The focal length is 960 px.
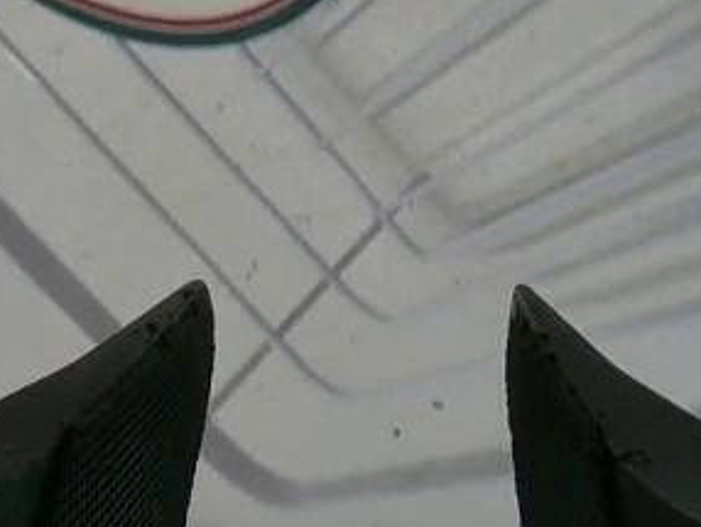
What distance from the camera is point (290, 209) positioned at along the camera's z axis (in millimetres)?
393

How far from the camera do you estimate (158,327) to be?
4.97 inches

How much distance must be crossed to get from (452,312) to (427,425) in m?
0.088

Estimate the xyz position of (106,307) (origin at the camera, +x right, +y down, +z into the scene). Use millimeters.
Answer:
(-142, 25, 572)

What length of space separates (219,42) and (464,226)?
11.7 cm

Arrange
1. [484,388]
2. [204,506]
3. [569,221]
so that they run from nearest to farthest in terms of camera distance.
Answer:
[569,221] < [484,388] < [204,506]

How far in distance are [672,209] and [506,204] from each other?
0.194ft

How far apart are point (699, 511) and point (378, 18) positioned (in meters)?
0.248

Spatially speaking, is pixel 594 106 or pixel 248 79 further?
pixel 248 79

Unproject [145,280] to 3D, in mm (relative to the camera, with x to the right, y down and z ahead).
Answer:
(-108, 8, 517)

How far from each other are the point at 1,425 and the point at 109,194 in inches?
15.57

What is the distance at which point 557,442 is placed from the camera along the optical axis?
99 millimetres

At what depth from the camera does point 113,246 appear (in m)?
0.512

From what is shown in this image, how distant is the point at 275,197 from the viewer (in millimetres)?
393

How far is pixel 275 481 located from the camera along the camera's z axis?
0.596 meters

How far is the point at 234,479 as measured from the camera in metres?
0.633

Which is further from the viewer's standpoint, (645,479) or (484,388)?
(484,388)

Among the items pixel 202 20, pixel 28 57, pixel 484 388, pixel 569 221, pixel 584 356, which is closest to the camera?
pixel 584 356

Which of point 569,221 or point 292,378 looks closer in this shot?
point 569,221

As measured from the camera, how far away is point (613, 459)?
8.3 cm

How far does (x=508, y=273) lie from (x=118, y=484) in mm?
252

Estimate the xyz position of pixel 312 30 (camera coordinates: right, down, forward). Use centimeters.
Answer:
(-1.3, -7.8, 31.7)

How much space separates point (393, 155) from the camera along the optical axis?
335 mm
